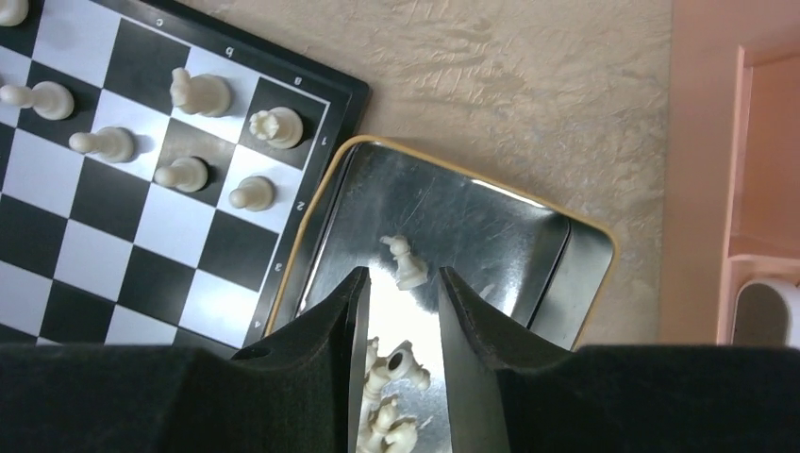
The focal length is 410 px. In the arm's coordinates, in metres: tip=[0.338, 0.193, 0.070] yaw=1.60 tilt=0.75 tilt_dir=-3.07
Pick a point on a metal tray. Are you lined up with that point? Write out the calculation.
Metal tray: at (528, 254)
Where the gripper would land if lowered straight down: (408, 247)
Offset right in the image: about 0.060 m
Offset up in the image: about -0.003 m
Image right, in the arm's axes = (cos(yaw), sin(yaw)) = (cos(1.60), sin(1.60)) = (-0.029, 1.000)
Image up, in the arm's axes = (-sin(yaw), cos(yaw)) = (-1.000, -0.029)
Move = offset right * image right + offset up * image up = 0.060 * (-0.029, 1.000) + (-0.003) * (-1.000, -0.029) = (0.001, 0.060) m
New position = tip + move = (0.338, 0.193) + (0.001, 0.060) = (0.339, 0.253) m
Length of the move = sqrt(0.001^2 + 0.060^2) = 0.060 m
Lined up (within 0.02 m)? 0.060 >= 0.02, so no
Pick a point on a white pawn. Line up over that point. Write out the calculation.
White pawn: at (184, 176)
Where the gripper would land if lowered straight down: (408, 247)
Offset right in the image: about -0.097 m
Offset up in the image: about 0.035 m
Image right, in the arm's axes = (cos(yaw), sin(yaw)) = (cos(1.60), sin(1.60)) = (-0.029, 1.000)
Image up, in the arm's axes = (-sin(yaw), cos(yaw)) = (-1.000, -0.029)
Move = offset right * image right + offset up * image up = -0.097 * (-0.029, 1.000) + 0.035 * (-1.000, -0.029) = (-0.032, -0.098) m
New position = tip + move = (0.338, 0.193) + (-0.032, -0.098) = (0.306, 0.095) m
Length of the move = sqrt((-0.032)^2 + (-0.098)^2) = 0.103 m
Lined up before the move (within 0.02 m)? 0.103 >= 0.02, so no
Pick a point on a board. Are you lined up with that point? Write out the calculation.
Board: at (140, 264)
Where the gripper would land if lowered straight down: (408, 247)
Offset right in the image: about -0.128 m
Offset up in the image: about -0.006 m
Image right, in the arm's axes = (cos(yaw), sin(yaw)) = (cos(1.60), sin(1.60)) = (-0.029, 1.000)
Image up, in the arm's axes = (-sin(yaw), cos(yaw)) = (-1.000, -0.029)
Move = offset right * image right + offset up * image up = -0.128 * (-0.029, 1.000) + (-0.006) * (-1.000, -0.029) = (0.010, -0.128) m
New position = tip + move = (0.338, 0.193) + (0.010, -0.128) = (0.348, 0.065) m
Length of the move = sqrt(0.010^2 + (-0.128)^2) = 0.128 m
Lined up (within 0.02 m)? 0.128 >= 0.02, so no
